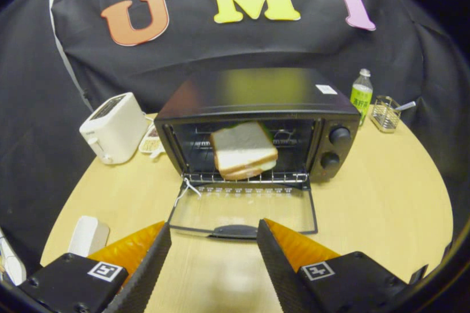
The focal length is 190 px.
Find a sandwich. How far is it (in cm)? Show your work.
Position in the image: (243, 150)
Opposite edges: (214, 159), (272, 143)
Size in the image = sqrt((272 - 214)^2 + (159 - 143)^2) = 60 px
True size: about 11.1 cm
Depth = focal length * true size / size in the image = 190 * 11.1 / 60 = 35.1 cm
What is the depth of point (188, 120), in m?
0.284
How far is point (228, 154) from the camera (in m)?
0.334
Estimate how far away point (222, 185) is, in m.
0.405
